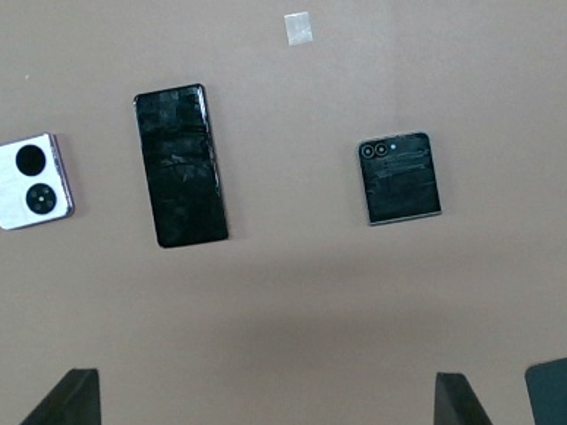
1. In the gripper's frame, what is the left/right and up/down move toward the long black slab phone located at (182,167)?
Go 0.113 m left and 0.029 m up.
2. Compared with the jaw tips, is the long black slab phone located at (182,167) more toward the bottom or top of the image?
The long black slab phone located at (182,167) is closer to the top edge than the jaw tips.
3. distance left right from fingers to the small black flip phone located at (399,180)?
From here, 0.102 m right.
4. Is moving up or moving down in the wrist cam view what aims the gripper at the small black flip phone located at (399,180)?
Looks like up.
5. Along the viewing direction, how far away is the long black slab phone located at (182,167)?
That's 0.567 m.
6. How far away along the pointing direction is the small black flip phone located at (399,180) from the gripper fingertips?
Still 0.396 m.
